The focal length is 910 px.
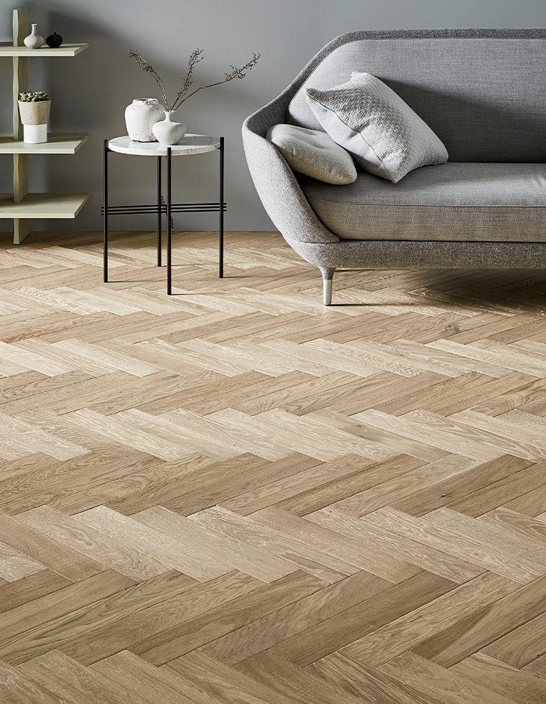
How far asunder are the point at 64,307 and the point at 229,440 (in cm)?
125

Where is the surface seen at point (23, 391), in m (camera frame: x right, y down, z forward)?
(-0.68, 0.11, 2.47)

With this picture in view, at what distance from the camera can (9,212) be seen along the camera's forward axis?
13.0 feet

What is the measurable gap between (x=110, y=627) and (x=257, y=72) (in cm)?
338

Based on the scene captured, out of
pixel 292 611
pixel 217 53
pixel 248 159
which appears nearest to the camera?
pixel 292 611

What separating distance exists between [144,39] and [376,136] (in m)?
1.61

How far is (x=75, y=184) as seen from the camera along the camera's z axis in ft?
14.7

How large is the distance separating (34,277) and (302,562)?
224 cm

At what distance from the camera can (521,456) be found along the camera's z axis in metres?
2.12

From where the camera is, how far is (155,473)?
6.62 feet

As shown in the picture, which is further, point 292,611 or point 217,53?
point 217,53

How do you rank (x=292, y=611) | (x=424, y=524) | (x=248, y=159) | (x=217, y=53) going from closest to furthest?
(x=292, y=611) → (x=424, y=524) → (x=248, y=159) → (x=217, y=53)

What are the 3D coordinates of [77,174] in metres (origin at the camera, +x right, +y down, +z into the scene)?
(-0.96, -0.87, 4.46)

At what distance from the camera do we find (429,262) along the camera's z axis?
311 centimetres

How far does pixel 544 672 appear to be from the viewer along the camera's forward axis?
140 centimetres

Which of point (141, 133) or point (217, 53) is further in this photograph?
point (217, 53)

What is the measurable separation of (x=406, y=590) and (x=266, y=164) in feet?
6.01

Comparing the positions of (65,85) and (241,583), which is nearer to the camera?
(241,583)

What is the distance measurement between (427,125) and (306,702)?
2.80m

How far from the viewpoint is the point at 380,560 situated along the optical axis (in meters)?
1.69

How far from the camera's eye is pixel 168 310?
3184 mm

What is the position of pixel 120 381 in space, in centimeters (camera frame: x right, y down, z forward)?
(-43, 8, 254)

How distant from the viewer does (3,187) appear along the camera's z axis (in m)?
4.45
